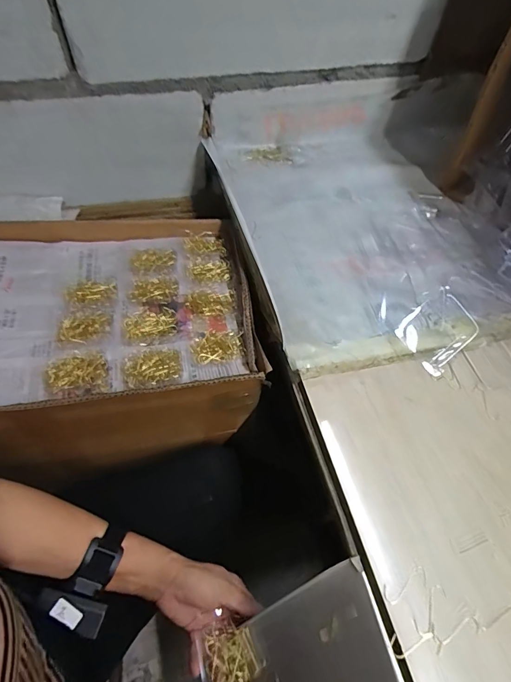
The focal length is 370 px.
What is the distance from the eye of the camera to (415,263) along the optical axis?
54.6cm

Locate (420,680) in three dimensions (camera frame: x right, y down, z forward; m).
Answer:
(0.126, 0.261, 0.287)

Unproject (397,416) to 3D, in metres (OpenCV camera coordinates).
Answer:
(0.157, 0.085, 0.418)

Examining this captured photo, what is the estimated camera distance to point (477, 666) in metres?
0.296

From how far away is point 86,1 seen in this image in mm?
460

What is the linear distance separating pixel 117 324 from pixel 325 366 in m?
0.276

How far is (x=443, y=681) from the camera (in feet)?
0.945

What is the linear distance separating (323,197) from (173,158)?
28.6 cm

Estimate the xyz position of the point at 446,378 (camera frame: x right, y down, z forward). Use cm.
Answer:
(22.6, 4.5, 44.9)

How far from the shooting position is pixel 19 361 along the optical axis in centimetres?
44.8

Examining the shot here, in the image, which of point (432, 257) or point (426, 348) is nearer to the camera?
point (426, 348)

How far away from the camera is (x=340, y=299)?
1.681 ft

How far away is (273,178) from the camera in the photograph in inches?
25.63

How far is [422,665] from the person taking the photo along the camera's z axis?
0.291 m

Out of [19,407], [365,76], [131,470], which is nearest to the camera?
[19,407]

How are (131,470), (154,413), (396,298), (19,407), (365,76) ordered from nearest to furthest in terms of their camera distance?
(19,407)
(154,413)
(396,298)
(131,470)
(365,76)

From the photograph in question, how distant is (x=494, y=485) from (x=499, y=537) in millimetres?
49

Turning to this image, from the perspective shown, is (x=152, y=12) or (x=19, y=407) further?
(x=152, y=12)

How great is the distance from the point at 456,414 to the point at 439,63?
62.9 centimetres

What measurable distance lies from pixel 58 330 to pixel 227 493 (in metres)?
0.373

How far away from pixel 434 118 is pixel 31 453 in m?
0.929

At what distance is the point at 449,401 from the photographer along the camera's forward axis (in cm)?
43.4
